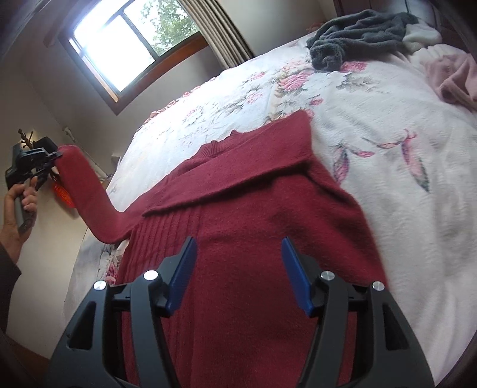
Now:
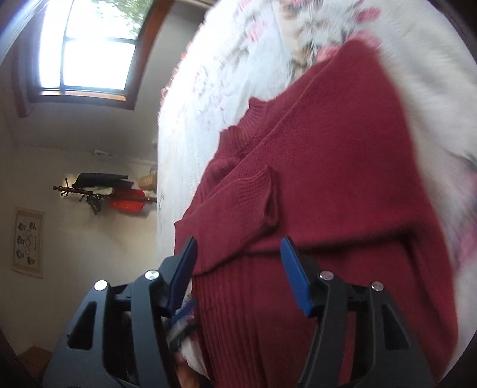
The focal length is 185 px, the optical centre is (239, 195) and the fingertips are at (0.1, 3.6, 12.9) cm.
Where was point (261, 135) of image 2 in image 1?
[234, 146]
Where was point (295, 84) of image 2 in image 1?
[264, 126]
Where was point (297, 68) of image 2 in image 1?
[268, 121]
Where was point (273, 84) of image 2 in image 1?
[251, 126]
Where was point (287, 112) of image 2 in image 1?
[254, 135]
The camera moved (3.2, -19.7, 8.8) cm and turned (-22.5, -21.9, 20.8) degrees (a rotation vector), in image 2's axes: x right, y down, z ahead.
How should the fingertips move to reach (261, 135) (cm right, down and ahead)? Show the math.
Match in image 1: (234, 146)
Lens distortion: small
Without the rotation = (234, 146) rotated by (22.5, 21.9, -20.8) degrees = (275, 42)
Shift in y = 42 − 135 = -93 px
Pixels from centre = 42 − 195 = -153 px
Depth = (focal length × move down − pixels from centre × move ahead) ÷ shift = (185 × (-19.7) − (-153) × 8.8) ÷ (-93) = (-3644.5 − (-1346.4)) ÷ (-93) = -2298.1 ÷ (-93) = 24.7 cm
Right of the camera ≈ 3.0 cm
Down from the camera ≈ -8.3 cm
From the fingertips = (right, down, depth) − fingertips = (3.0, -8.3, 24.7) − (0.1, 3.6, 12.9) = (2.9, -11.9, 11.8) cm
If I closed now, would that point be between the fingertips? no
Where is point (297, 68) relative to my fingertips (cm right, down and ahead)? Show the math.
Match in image 1: (268, 121)
Lens distortion: too large to triangulate
Depth ≈ 19.4 cm
Right of the camera ≈ 7.8 cm
Down from the camera ≈ -17.0 cm
From the fingertips = (right, down, depth) − fingertips = (7.8, -17.0, 19.4) − (0.1, 3.6, 12.9) = (7.7, -20.6, 6.5) cm
If I closed now, would that point be between the fingertips? no
